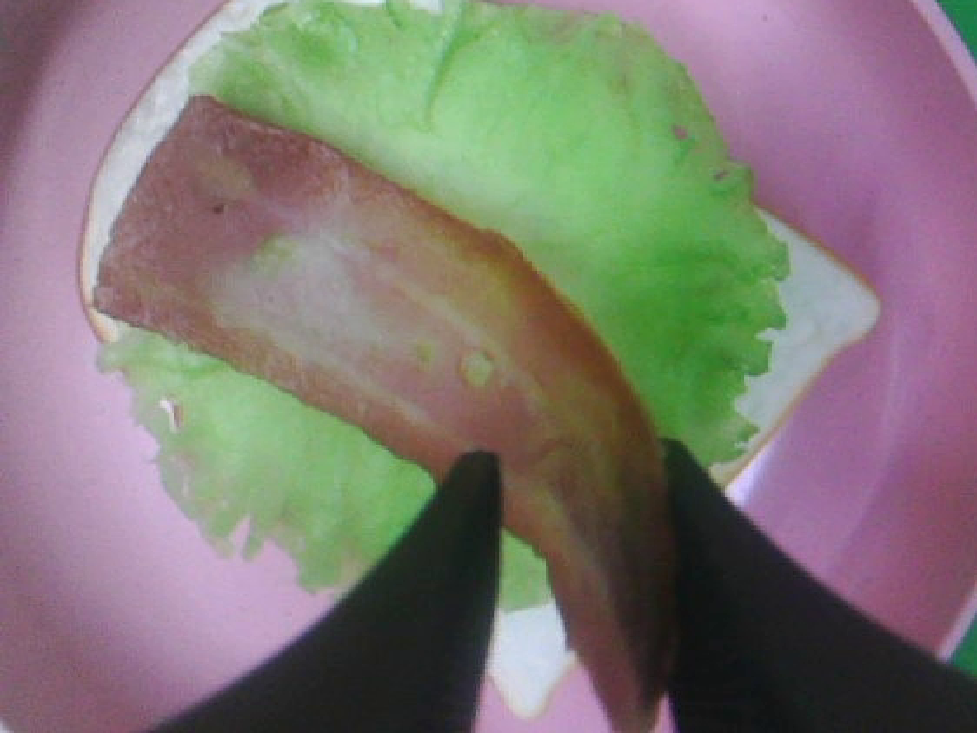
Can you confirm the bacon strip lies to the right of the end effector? No.
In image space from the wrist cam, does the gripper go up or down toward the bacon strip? up
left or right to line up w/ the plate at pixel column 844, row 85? right
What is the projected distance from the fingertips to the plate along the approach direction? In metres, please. 0.076
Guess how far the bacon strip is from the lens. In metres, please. 0.138
